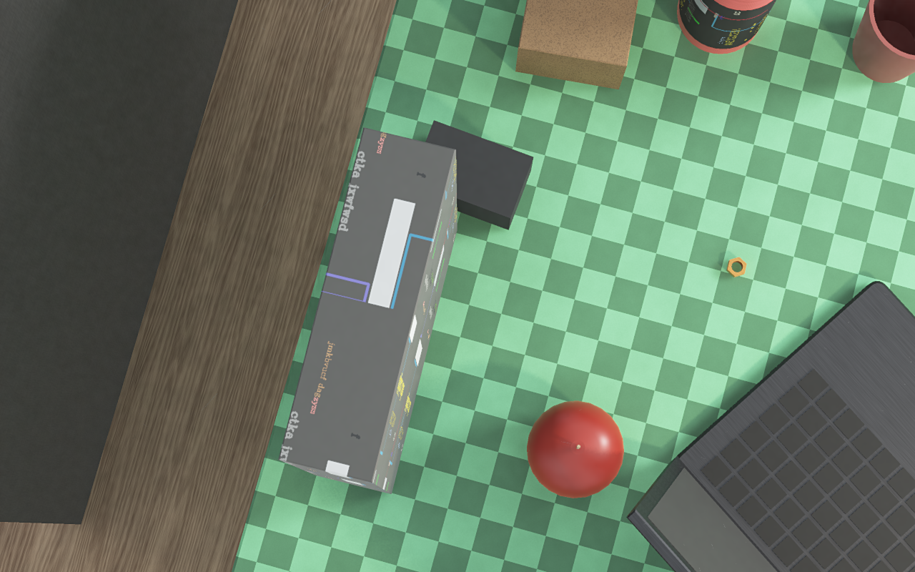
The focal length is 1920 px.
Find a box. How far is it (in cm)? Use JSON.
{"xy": [375, 313], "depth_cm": 110.9}
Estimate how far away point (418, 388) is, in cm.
140.0
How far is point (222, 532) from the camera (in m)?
2.309
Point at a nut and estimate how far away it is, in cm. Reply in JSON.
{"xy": [740, 262], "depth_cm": 140.6}
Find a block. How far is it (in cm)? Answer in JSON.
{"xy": [485, 174], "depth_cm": 136.7}
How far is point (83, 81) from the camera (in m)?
1.763
